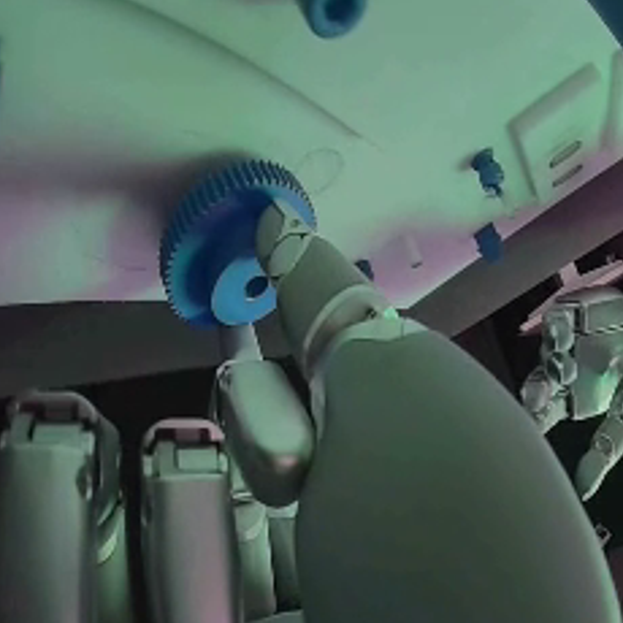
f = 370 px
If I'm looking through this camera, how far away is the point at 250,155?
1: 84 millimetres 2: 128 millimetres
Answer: 2
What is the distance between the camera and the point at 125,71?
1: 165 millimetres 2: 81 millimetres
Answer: 2
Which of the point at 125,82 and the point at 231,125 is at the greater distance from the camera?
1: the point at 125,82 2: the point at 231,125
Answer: 2
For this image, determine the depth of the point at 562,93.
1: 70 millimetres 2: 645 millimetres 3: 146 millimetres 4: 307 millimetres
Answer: 3
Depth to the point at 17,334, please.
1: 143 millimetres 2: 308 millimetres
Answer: 1
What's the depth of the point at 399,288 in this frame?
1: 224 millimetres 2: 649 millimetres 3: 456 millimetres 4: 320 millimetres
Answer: 4
